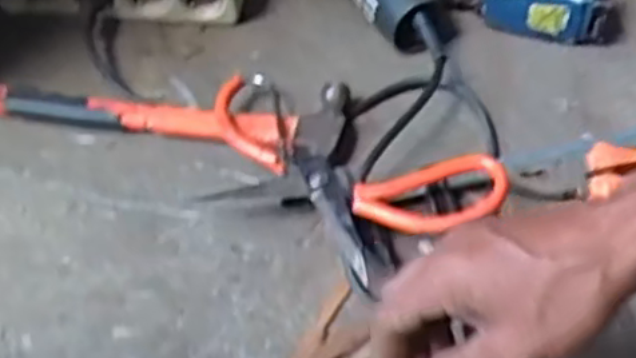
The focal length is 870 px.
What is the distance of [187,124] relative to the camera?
0.620 m

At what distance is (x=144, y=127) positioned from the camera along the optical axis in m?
0.627

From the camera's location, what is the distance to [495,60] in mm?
675

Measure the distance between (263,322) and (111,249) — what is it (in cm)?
11.7

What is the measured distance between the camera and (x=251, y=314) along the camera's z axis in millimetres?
545

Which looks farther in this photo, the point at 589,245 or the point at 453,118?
the point at 453,118

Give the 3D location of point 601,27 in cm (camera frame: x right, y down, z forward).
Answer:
(21.8, -11.6, 67.1)

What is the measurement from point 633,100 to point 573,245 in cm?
31.6

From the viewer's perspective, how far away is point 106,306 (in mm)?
552

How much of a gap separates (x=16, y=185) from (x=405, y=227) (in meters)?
0.274

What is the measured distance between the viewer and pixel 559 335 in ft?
1.236

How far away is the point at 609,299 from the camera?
0.375 metres

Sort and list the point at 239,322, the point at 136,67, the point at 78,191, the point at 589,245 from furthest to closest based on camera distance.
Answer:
the point at 136,67 → the point at 78,191 → the point at 239,322 → the point at 589,245

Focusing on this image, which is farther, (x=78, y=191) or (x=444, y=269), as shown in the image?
(x=78, y=191)

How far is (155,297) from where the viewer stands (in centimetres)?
55.4

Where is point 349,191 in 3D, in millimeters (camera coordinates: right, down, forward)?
(21, 8, 572)

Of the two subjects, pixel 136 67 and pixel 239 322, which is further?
pixel 136 67

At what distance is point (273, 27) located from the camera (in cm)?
69.6

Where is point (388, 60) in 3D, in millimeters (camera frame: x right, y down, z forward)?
(54, -91, 671)

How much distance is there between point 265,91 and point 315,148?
87mm

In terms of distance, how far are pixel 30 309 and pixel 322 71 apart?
0.274 metres

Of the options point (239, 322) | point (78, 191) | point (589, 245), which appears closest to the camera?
point (589, 245)

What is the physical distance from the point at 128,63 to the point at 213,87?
0.070 meters
